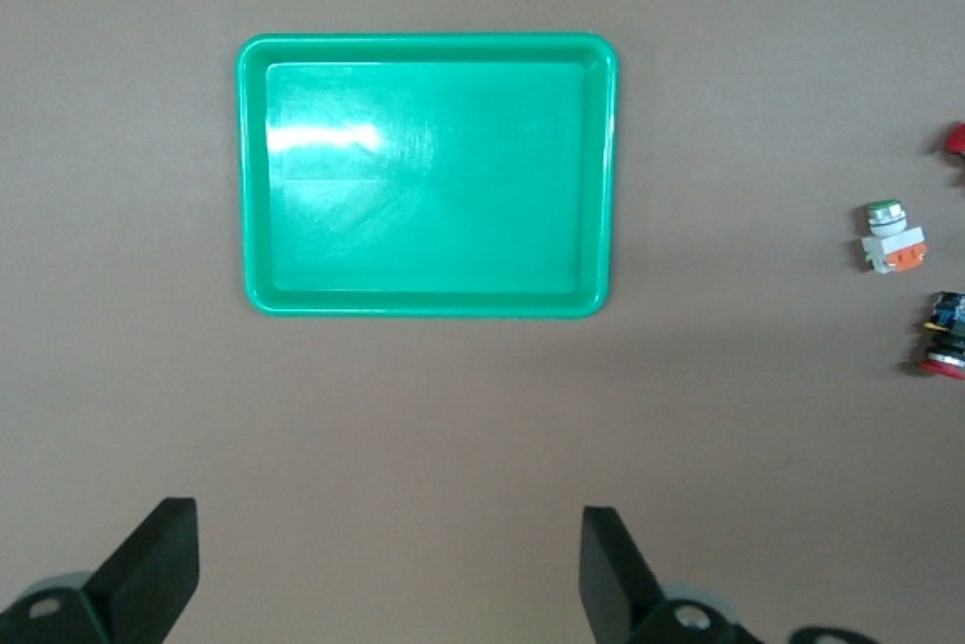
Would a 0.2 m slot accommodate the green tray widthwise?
no
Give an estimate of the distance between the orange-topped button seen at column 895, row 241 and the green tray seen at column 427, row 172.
around 0.429 m
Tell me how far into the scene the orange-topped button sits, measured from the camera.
around 0.585 m
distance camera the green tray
around 0.609 m
